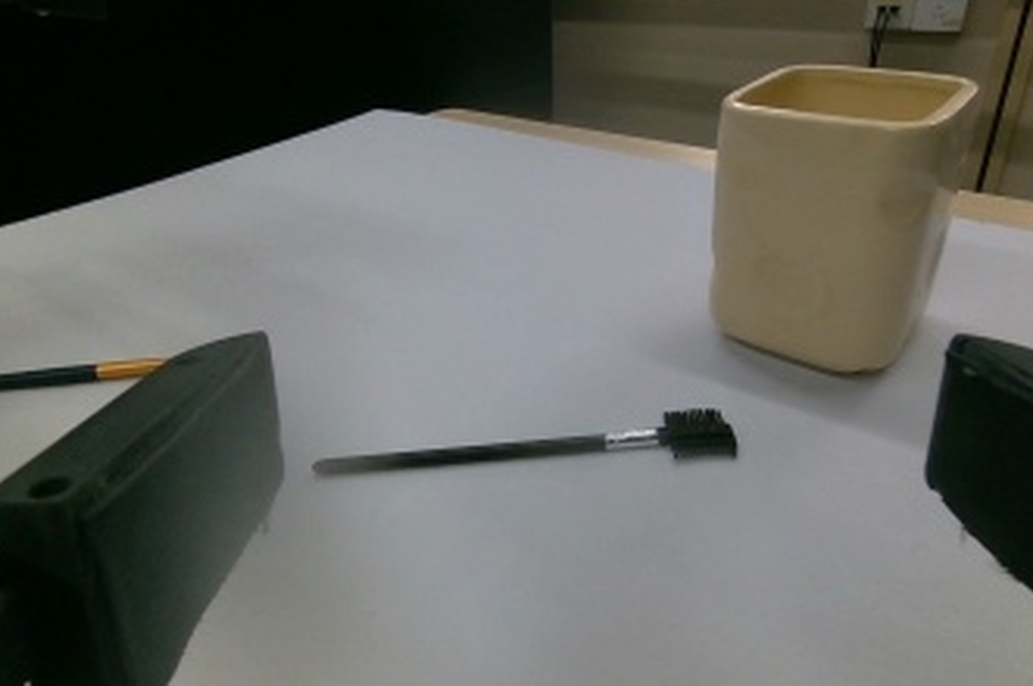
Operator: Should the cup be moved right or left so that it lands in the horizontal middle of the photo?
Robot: left
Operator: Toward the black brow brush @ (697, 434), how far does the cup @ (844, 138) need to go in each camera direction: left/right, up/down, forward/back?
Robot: 4.6 cm left / 10.8 cm down / 2.4 cm forward
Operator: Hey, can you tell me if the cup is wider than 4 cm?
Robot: yes
